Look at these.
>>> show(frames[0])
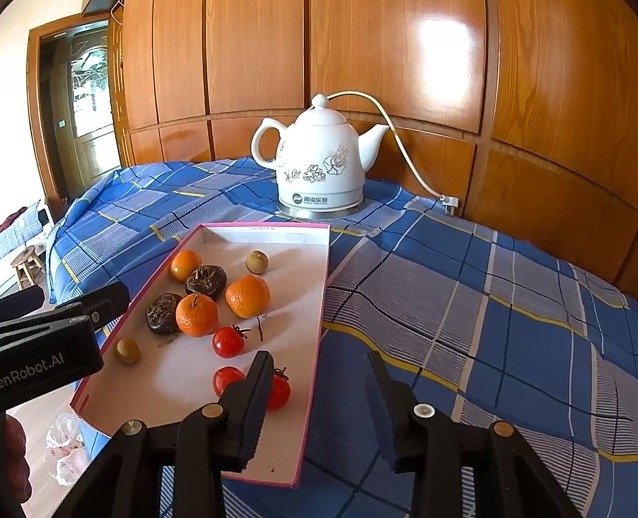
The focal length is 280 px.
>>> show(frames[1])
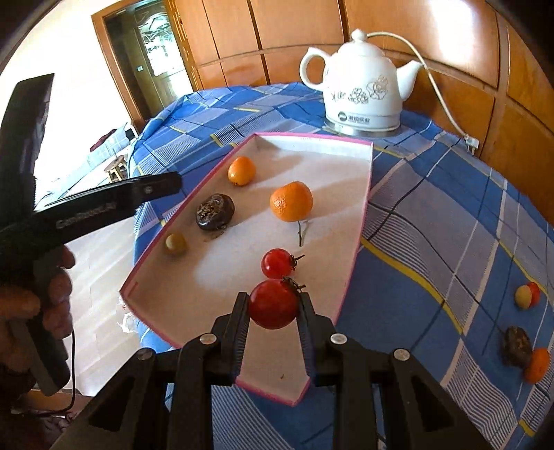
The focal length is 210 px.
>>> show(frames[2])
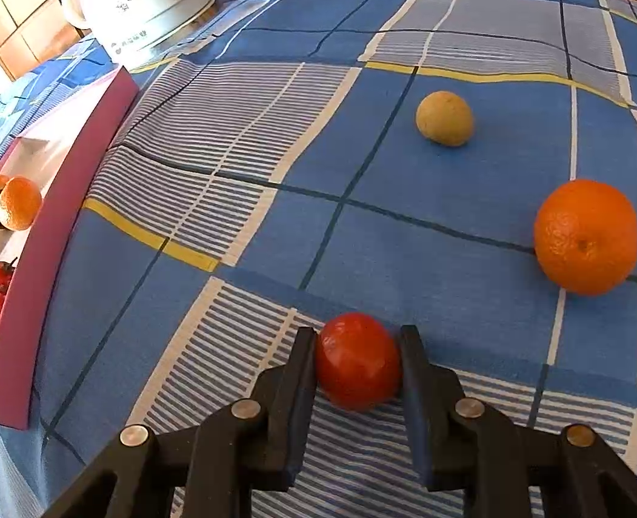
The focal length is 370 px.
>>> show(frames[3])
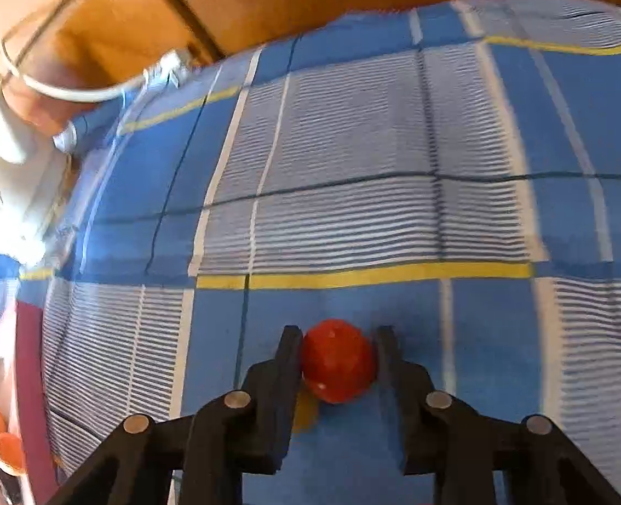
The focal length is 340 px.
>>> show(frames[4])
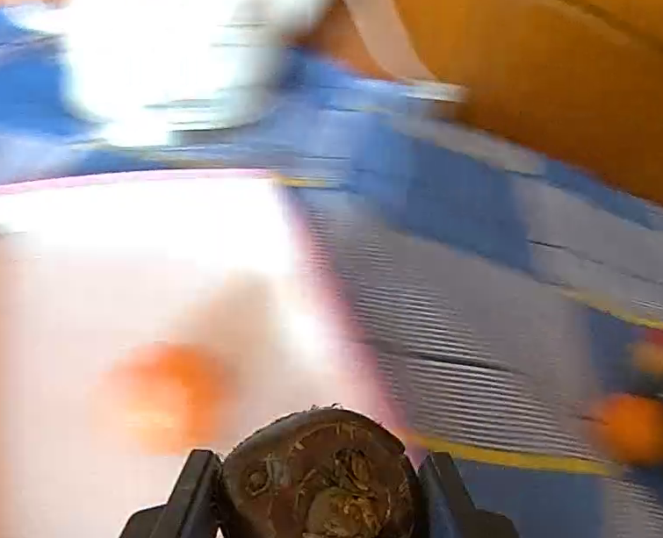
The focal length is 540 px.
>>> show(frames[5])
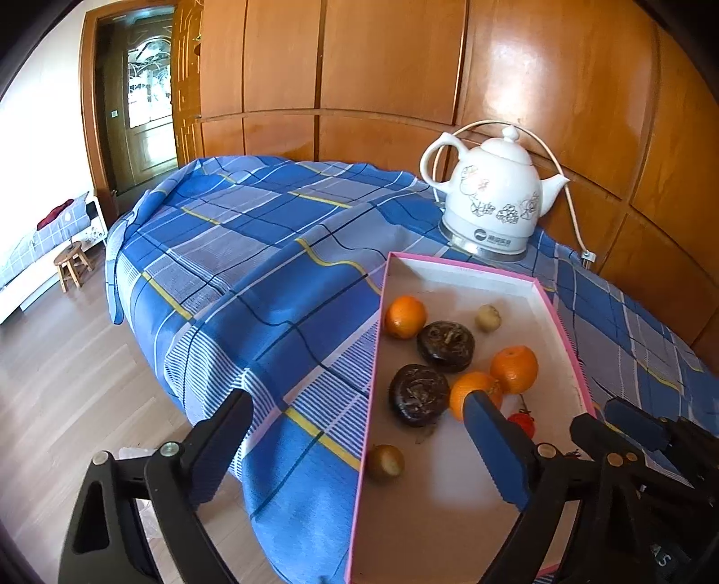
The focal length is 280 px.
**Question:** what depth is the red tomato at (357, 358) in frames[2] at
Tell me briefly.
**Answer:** Maybe 104 mm.

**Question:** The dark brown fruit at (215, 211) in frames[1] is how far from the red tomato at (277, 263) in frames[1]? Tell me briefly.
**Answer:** It comes to 94 mm.

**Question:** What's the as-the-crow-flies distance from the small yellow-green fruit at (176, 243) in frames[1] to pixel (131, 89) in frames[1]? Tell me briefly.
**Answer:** Looks like 4190 mm.

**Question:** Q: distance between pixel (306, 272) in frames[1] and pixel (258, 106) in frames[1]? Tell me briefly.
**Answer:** Estimated: 508 mm.

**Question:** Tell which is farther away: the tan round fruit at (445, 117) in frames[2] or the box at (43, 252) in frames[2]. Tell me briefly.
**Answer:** My answer is the box.

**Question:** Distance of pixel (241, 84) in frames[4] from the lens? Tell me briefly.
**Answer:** Its depth is about 353 mm.

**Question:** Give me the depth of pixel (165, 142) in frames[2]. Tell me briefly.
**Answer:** That's 218 mm.

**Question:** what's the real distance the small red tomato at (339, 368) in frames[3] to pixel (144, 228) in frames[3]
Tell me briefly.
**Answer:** Somewhere around 174 mm.

